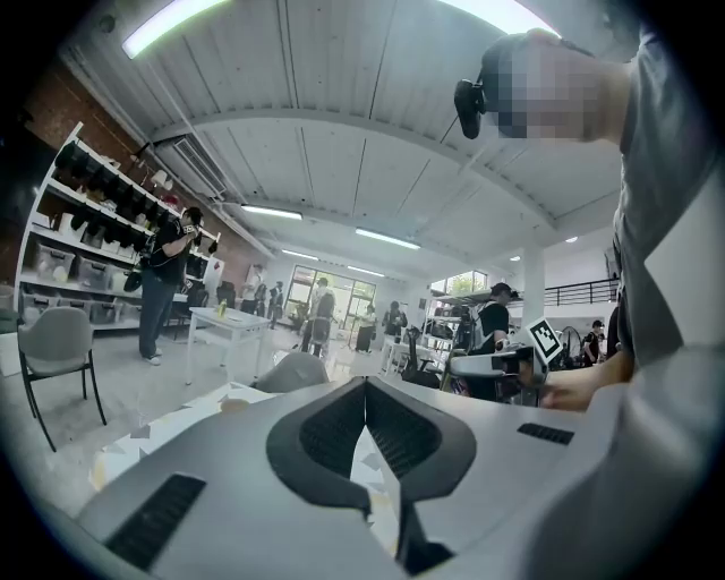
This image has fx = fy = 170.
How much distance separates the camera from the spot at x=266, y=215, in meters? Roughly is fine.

3.63 m or so.

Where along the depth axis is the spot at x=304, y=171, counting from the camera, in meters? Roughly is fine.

Roughly 2.13 m.

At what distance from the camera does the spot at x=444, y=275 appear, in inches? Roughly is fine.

Depth: 171 in.

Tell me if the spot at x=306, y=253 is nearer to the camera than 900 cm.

yep

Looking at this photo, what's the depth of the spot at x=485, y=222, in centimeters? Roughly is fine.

225 cm, roughly.

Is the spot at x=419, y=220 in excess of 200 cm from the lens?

yep

